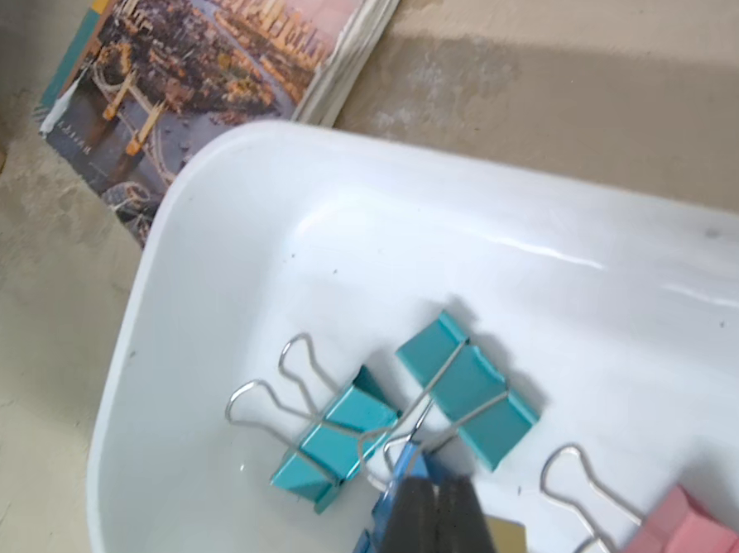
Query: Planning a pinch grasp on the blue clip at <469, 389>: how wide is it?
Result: Something like 1.0 in.
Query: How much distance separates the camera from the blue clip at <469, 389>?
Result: I'd say 8.2 in.
